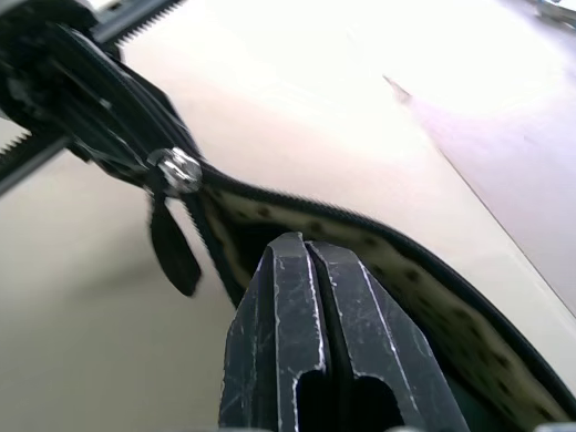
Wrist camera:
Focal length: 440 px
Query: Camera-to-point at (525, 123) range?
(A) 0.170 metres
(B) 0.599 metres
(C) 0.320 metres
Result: C
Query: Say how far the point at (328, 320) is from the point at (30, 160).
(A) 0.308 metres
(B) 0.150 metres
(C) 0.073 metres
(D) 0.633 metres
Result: B
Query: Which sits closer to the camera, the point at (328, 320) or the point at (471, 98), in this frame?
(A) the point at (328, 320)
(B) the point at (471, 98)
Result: A
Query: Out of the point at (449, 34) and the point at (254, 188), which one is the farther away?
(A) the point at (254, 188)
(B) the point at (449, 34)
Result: B
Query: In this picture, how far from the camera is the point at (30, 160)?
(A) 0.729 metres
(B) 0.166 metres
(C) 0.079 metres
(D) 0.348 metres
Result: B
